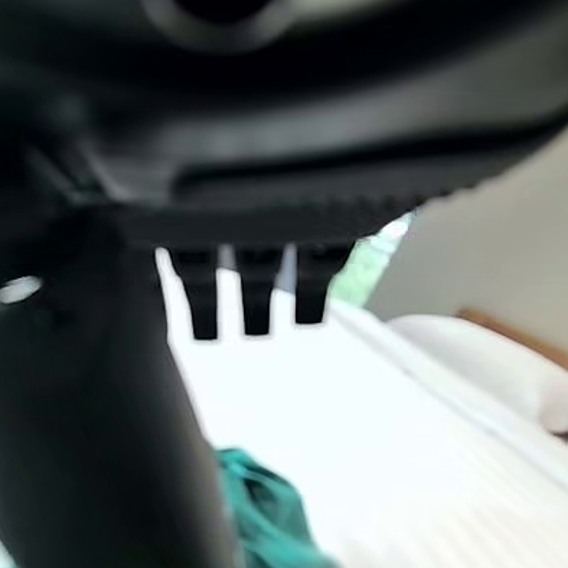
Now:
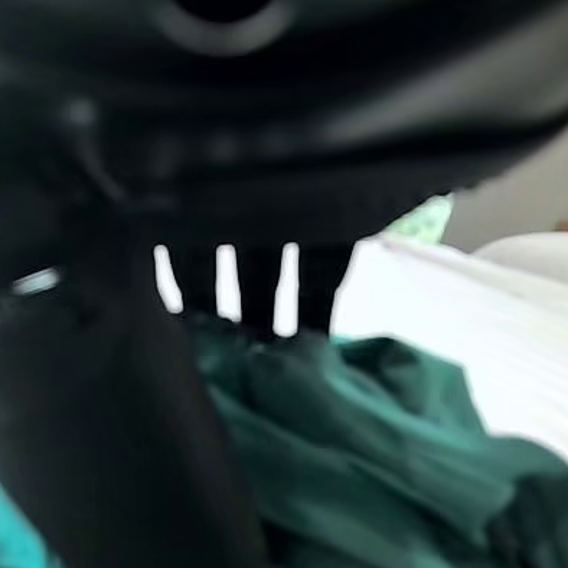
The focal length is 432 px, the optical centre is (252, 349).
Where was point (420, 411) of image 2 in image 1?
[241, 539]
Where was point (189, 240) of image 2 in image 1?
on the gripper
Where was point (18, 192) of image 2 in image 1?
on the gripper
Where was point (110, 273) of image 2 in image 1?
on the gripper
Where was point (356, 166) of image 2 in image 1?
on the gripper
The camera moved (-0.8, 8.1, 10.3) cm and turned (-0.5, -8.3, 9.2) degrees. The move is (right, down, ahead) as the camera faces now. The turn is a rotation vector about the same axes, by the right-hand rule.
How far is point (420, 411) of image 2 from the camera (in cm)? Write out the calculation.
Match in image 1: (241, 539)
Lens distortion: small
Without the rotation = (241, 539) rotated by (0.5, 8.3, -9.2) degrees = (334, 531)
Disparity in y = 531 - 411 = 120 px
Pixels from centre = 531 - 349 = 182 px
Depth = (focal length * move down - pixels from centre * move ahead) / disparity = (432 * 8.1 - 182 * 10.3) / 120 = (3499.2 - 1874.6) / 120 = 1624.6 / 120 = 13.5 cm
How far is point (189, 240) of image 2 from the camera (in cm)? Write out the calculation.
Match in image 1: it moves with the camera, so can't triangulate
Depth by eye: about 6.6 cm
